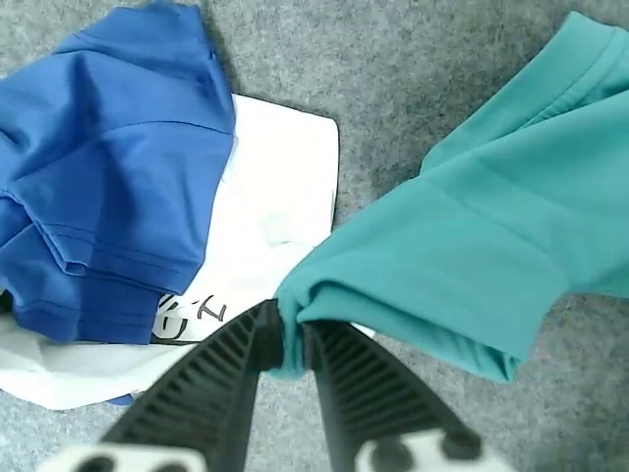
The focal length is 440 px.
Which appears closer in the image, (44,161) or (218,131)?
(44,161)

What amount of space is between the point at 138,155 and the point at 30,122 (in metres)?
0.050

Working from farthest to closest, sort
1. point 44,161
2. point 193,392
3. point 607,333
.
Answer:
point 607,333 → point 44,161 → point 193,392

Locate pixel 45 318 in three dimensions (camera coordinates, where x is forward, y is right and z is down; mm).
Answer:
(213, -128, 39)

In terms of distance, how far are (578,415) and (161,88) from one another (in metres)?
0.283

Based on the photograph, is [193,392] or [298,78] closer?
[193,392]

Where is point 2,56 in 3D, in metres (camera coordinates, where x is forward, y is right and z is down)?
(0.287, -0.202, -0.117)

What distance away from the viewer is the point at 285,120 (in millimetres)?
248

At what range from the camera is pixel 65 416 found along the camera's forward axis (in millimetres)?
305

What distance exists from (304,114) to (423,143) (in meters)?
0.067

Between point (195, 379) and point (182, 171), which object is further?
point (182, 171)

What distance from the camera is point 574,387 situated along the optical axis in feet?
0.787

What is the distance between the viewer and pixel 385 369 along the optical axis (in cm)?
10.0

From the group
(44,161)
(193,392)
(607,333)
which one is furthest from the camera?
(607,333)

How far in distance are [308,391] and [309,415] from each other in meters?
0.015

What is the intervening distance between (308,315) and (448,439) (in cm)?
5.7

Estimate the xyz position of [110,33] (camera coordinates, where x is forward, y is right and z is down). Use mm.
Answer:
(244, -111, -111)

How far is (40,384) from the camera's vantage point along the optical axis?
18.3cm

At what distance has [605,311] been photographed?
0.232 meters

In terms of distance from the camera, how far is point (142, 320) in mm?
252

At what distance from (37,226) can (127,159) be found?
0.193ft

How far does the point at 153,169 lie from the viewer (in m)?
0.242

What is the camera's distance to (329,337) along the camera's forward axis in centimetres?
11.6
